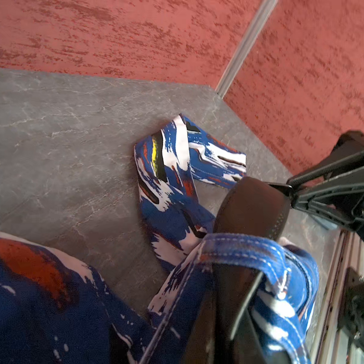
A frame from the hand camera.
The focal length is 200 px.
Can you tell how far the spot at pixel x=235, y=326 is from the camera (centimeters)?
Depth: 6.7 cm.
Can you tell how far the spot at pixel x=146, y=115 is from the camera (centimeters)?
Depth: 54.0 cm.
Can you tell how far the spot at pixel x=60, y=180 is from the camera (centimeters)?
Depth: 35.0 cm.
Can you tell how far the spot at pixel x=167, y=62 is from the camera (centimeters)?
Depth: 65.2 cm.
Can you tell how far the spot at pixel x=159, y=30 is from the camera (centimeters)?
Depth: 55.9 cm.
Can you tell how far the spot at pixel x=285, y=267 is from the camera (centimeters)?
Depth: 7.9 cm.
